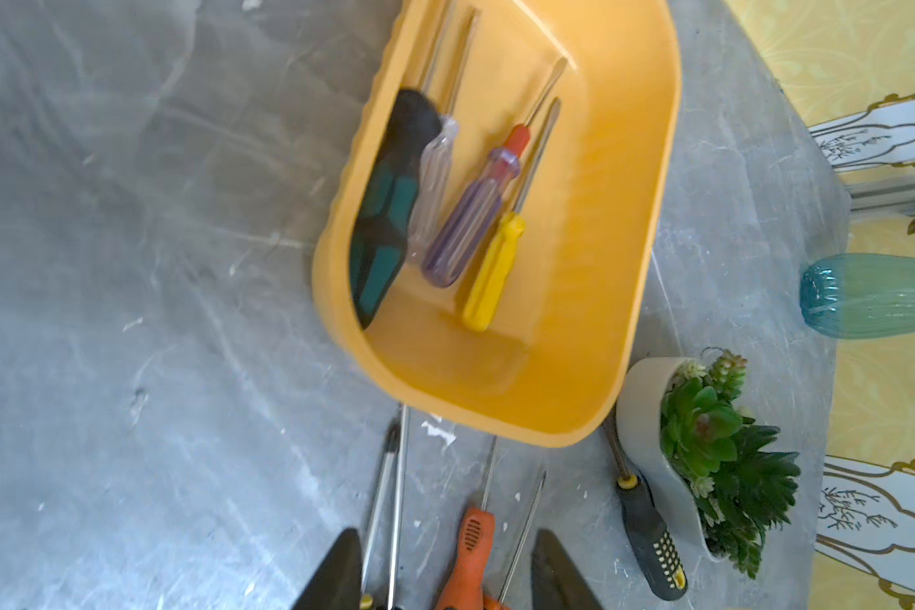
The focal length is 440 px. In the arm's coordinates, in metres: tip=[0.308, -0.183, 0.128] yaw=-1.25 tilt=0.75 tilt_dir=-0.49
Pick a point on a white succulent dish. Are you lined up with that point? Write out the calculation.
White succulent dish: at (643, 413)
Spot straight below the gripper: (287, 430)
Offset right in the picture: about 0.232 m
Offset up in the picture: about -0.016 m, after correcting for the viewing angle (in raw pixels, the point is above the landing spot)
Picture right, in the arm's axes = (cos(yaw), sin(yaw)) = (cos(-1.25), sin(-1.25)) = (0.315, -0.949)
Picture up, in the arm's axes = (-sin(yaw), cos(yaw)) = (0.949, 0.315)
Move = offset right * picture right + offset up * picture up = 0.232 * (0.315, -0.949) + (-0.016) * (0.949, 0.315) = (0.058, -0.225) m
New position = tip + move = (0.308, -0.183) + (0.058, -0.225) = (0.366, -0.408) m
Distance to move = sqrt(0.058^2 + (-0.225)^2) = 0.232 m
Lined up (within 0.02 m)? 0.232 >= 0.02, so no
